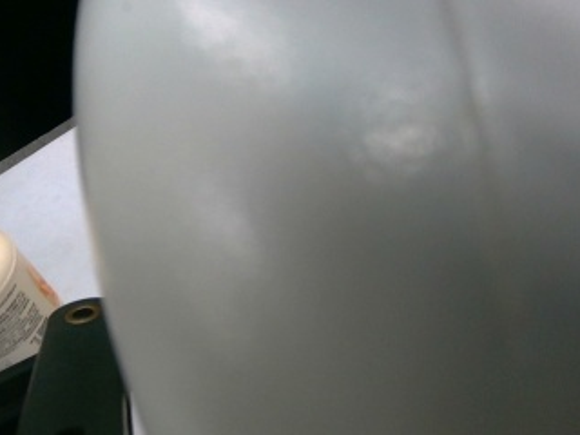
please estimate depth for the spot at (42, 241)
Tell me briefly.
Roughly 37 centimeters from the viewpoint.

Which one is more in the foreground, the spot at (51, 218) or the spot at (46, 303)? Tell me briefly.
The spot at (46, 303) is closer to the camera.

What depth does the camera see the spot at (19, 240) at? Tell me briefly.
Close to 37 centimeters.

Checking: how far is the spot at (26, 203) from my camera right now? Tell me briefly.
Depth: 40 centimeters.

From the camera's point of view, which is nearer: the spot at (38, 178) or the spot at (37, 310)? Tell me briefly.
the spot at (37, 310)

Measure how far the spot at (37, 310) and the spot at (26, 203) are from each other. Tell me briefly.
About 28 centimeters.

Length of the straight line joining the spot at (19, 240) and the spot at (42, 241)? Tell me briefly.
The distance is about 3 centimeters.

